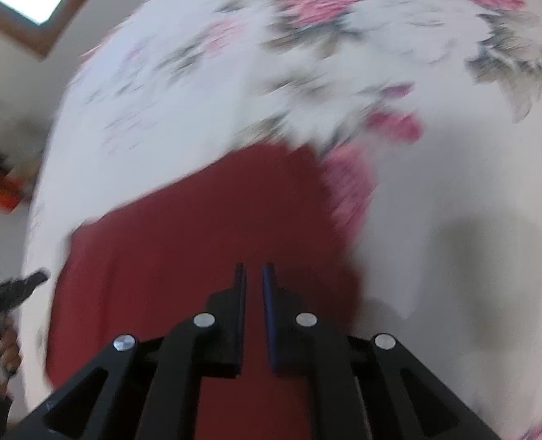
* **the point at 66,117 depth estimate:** 68 cm
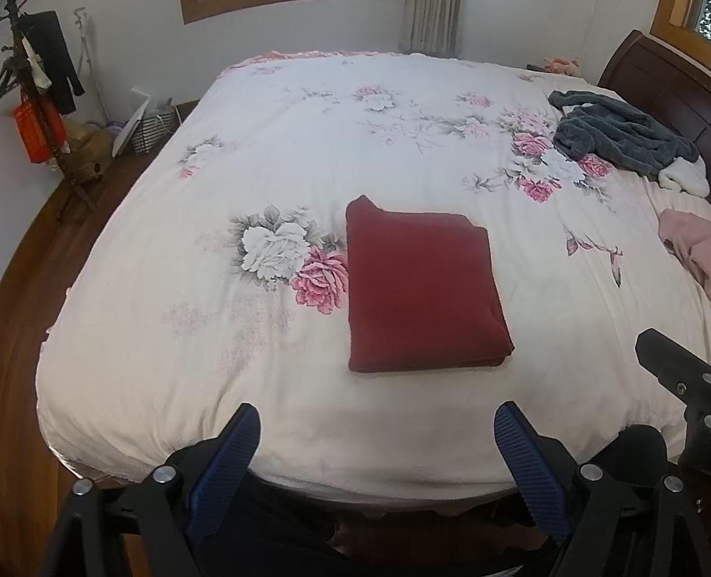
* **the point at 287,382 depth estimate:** 43 cm
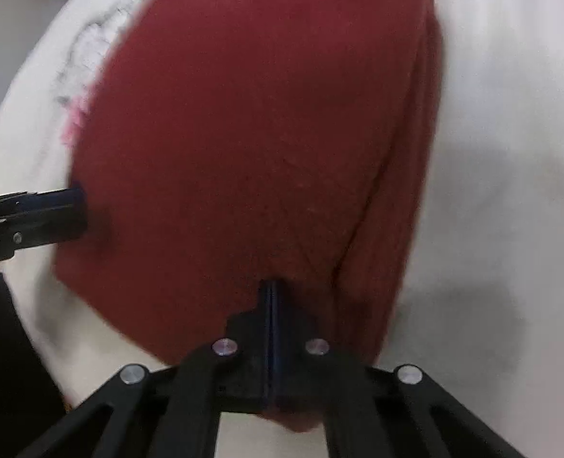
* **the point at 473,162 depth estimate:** 12 cm
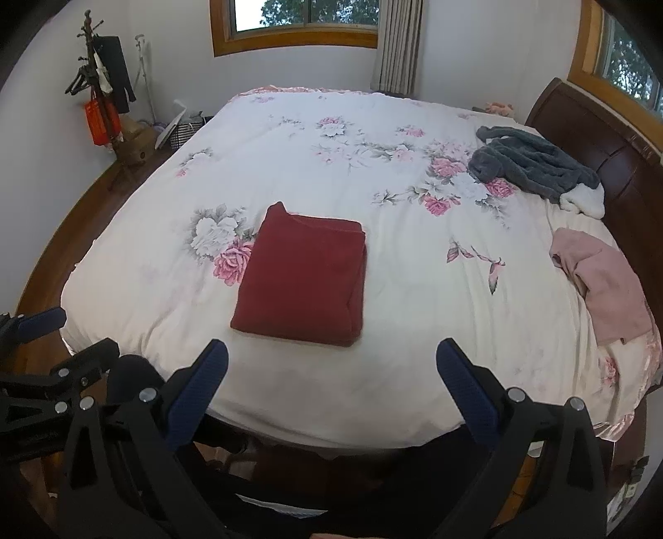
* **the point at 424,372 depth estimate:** 41 cm
